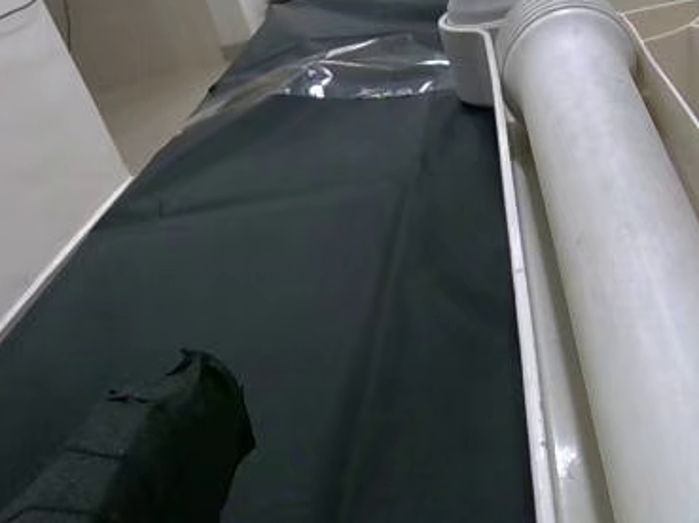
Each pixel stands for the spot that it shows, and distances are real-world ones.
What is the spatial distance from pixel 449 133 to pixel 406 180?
41mm

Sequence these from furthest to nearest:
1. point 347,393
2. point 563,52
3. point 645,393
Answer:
1. point 563,52
2. point 347,393
3. point 645,393

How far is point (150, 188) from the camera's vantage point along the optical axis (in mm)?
379

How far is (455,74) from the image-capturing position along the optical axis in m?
0.361

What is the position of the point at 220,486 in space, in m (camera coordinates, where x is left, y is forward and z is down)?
(0.015, 0.096, 0.027)

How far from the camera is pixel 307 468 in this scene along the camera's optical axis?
0.619 feet

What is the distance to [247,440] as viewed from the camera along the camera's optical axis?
10.9 cm

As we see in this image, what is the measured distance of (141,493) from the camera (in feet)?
0.242

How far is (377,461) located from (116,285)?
15.7cm

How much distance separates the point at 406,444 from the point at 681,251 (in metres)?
0.078

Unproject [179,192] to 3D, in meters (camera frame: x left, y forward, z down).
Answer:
(0.075, 0.366, -0.030)

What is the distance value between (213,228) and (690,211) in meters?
0.199

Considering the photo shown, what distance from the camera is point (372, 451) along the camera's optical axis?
0.616ft

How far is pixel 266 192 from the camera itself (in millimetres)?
341

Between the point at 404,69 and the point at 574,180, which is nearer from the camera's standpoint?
the point at 574,180

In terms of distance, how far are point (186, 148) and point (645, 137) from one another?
0.264 m

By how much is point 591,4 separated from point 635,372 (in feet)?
0.569

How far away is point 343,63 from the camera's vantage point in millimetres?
466

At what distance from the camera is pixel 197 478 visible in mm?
89

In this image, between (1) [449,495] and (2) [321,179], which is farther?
(2) [321,179]

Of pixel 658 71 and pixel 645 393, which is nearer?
pixel 645 393

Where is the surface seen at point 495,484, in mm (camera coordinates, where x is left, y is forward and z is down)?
(-32, 168, 49)

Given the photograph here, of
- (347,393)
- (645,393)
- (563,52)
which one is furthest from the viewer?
(563,52)
